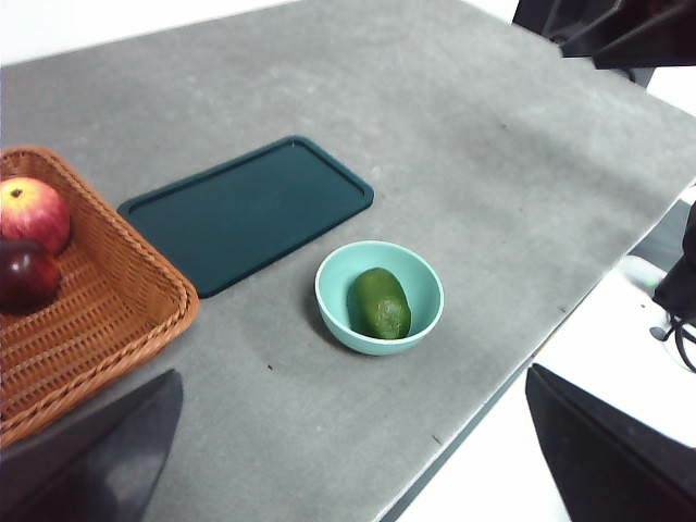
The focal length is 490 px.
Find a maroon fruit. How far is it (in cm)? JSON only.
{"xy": [29, 274], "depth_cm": 41.3}
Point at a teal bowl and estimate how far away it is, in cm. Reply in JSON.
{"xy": [337, 272], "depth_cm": 48.8}
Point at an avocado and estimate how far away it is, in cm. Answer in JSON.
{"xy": [377, 305], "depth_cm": 44.9}
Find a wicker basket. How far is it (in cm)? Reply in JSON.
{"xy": [124, 301], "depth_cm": 46.3}
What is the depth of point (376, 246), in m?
0.499
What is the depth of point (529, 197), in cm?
67.0
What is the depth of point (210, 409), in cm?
41.7
